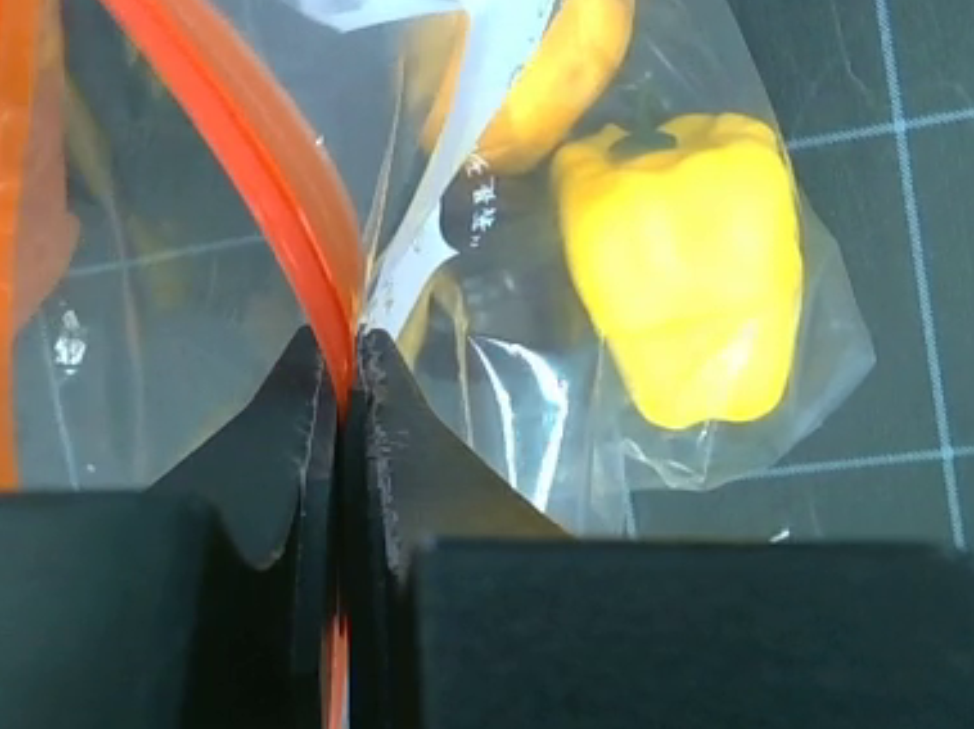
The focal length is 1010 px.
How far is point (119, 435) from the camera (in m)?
0.366
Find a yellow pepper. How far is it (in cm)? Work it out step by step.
Location: (679, 234)
Edge pixels: (575, 288), (799, 256)
Span in pixels = √((799 − 575)² + (288 − 256)²) = 226 px
Real span ≈ 6.1 cm
Distance from the camera = focal length × real span / span in pixels = 1010 × 6.1 / 226 = 27.3 cm
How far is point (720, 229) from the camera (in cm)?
26.9
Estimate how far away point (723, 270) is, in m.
0.271
